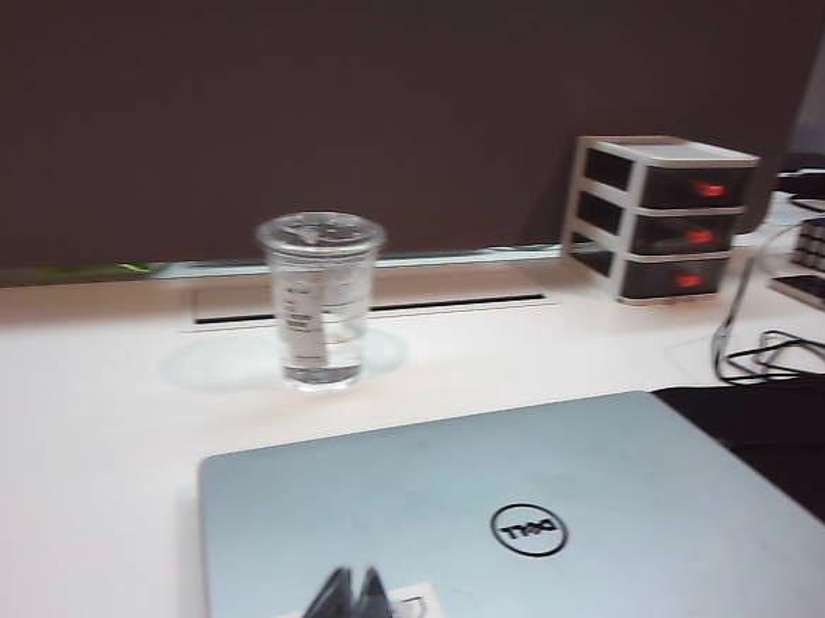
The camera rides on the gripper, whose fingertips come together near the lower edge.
How far should the end effector advance along its axis to be level with the laptop? No need to be exact.
7 inches
Give the horizontal offset in the image from the fingertips to the laptop. No need to be exact.
right: 4 inches
